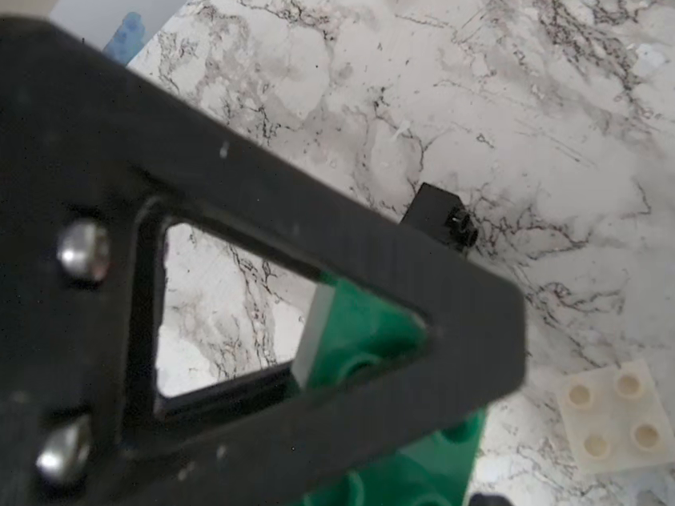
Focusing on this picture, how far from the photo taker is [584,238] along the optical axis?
0.793ft

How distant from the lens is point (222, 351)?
30.7cm

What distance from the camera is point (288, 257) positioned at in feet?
0.23

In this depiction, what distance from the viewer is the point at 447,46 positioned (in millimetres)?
316

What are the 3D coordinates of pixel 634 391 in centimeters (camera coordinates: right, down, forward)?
(11.0, 4.8, 21.1)

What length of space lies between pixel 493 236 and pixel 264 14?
0.26 m

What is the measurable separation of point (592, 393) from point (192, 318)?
21.7 centimetres

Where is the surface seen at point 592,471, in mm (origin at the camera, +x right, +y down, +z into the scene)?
(94, 75, 209)

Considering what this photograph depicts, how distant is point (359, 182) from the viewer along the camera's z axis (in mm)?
309

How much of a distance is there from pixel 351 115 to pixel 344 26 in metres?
0.07

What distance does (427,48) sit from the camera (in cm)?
32.2

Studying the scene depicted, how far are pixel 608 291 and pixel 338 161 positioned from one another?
158 millimetres

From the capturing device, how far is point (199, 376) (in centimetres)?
30.7

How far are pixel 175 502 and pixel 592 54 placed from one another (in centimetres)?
28.5

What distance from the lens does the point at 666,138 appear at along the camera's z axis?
24.2cm

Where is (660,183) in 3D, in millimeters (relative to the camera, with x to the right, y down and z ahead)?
(137, -28, 236)

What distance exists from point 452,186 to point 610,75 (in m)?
0.09

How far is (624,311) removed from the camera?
22.4 cm
